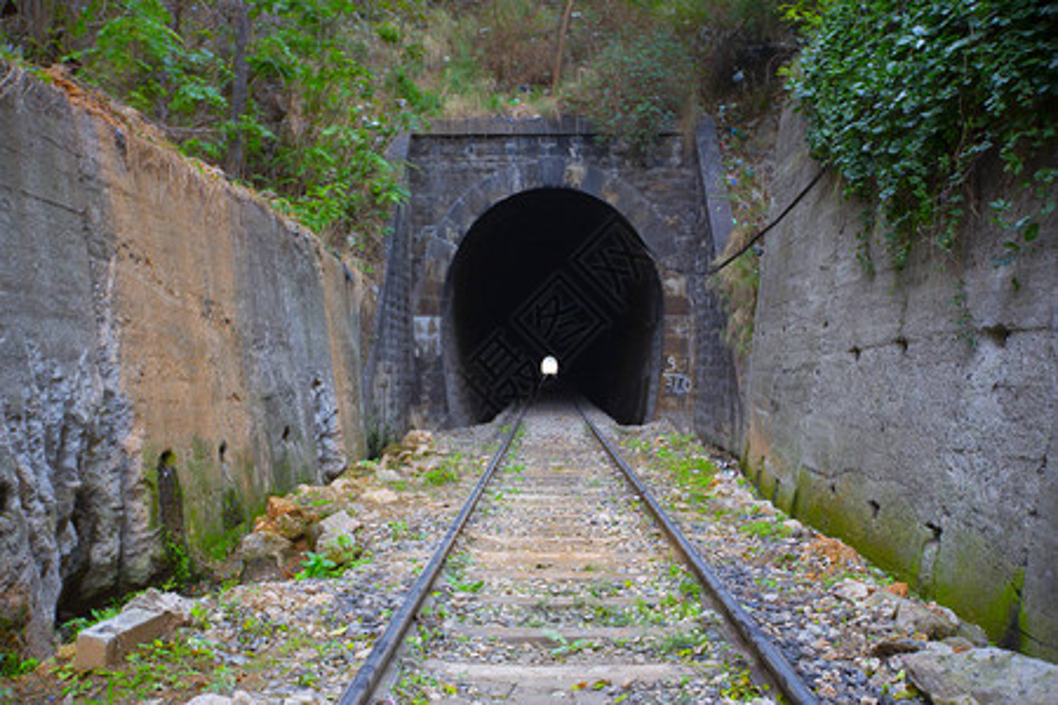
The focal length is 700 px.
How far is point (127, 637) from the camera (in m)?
2.728
